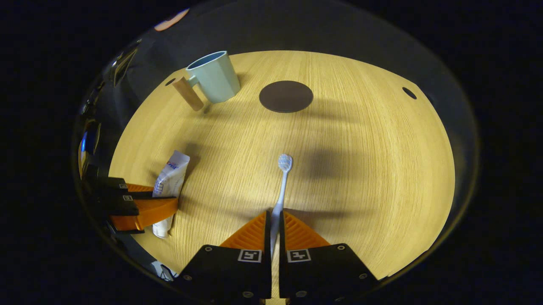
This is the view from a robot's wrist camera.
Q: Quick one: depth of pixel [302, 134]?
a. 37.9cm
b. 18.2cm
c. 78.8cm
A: b
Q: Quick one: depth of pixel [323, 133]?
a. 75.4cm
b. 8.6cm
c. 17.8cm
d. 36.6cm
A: c
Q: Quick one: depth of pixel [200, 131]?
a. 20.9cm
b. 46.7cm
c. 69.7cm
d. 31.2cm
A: a
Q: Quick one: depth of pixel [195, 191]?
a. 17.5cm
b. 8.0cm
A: a
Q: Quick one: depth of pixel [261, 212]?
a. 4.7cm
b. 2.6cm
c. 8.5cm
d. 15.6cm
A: d
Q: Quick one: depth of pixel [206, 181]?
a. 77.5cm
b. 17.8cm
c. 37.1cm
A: b
